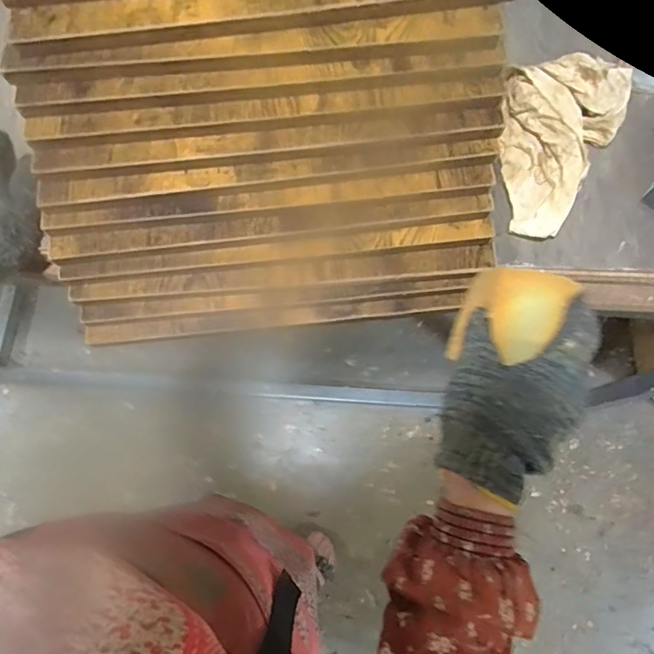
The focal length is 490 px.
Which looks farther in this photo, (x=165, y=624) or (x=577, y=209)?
(x=577, y=209)

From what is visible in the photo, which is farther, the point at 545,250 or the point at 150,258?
the point at 545,250

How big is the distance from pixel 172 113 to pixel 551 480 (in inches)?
45.97

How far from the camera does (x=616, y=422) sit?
1.198m

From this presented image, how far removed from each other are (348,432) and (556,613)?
1.984ft

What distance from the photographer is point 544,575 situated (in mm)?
1103

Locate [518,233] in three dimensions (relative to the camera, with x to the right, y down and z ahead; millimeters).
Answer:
(163, -80, 414)

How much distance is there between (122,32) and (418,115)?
20.0cm

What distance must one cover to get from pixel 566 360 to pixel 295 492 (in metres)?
0.991

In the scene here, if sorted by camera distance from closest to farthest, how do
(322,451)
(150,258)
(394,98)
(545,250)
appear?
1. (394,98)
2. (150,258)
3. (545,250)
4. (322,451)

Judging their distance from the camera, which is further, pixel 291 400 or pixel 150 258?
pixel 291 400

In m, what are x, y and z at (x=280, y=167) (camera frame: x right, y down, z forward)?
(-0.033, -0.113, 0.346)

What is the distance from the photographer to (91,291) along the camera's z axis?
376 millimetres

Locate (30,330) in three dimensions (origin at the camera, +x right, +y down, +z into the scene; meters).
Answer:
(-0.801, 0.009, 1.318)

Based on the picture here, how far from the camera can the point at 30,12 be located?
1.021 feet

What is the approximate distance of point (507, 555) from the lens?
0.971ft

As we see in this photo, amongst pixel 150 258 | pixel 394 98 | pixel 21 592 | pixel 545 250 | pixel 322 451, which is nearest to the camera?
pixel 21 592

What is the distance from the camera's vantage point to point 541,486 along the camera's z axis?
115.8cm

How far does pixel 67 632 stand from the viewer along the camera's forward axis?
212 mm

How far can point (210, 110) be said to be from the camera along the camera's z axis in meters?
0.333

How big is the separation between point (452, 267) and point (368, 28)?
176 mm

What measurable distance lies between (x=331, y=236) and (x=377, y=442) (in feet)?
2.999

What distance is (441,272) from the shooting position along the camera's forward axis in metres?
0.377
